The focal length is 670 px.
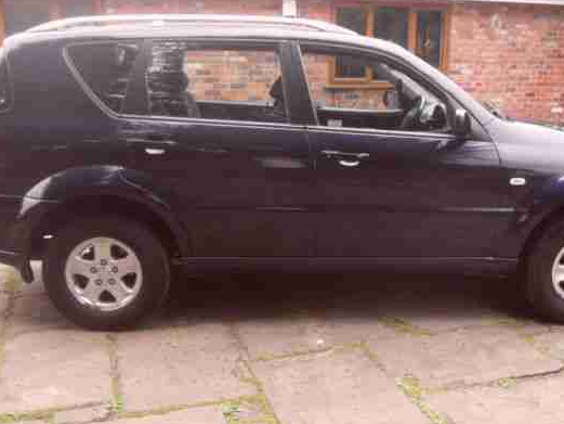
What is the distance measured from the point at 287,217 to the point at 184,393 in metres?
1.14

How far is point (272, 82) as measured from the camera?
157 inches

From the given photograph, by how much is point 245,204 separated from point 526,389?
5.85 feet

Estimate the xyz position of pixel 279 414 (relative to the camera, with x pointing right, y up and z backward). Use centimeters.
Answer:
(-1, -93, -310)

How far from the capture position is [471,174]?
386 centimetres

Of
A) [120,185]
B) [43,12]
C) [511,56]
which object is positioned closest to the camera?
[120,185]

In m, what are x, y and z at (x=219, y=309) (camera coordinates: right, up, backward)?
(-0.41, -0.63, -4.39)

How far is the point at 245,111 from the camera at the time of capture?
3.92m

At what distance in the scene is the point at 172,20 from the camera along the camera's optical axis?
4.00 m

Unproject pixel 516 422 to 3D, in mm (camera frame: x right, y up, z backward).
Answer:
(1051, -938, -2990)

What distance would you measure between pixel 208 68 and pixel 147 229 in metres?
1.05

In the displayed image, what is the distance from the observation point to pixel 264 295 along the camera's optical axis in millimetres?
4625

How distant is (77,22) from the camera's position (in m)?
4.07

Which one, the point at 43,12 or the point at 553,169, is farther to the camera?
the point at 43,12

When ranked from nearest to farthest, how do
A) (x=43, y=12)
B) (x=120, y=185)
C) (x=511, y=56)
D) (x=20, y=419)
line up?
1. (x=20, y=419)
2. (x=120, y=185)
3. (x=43, y=12)
4. (x=511, y=56)

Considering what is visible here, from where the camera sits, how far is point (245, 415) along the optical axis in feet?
10.2

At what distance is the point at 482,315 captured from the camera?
4243 millimetres

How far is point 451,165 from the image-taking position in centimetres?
385

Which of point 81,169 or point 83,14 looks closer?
point 81,169

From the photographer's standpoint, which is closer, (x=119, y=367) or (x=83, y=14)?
(x=119, y=367)

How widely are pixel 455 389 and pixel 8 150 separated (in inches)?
107

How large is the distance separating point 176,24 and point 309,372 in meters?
2.14

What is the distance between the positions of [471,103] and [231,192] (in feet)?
5.00
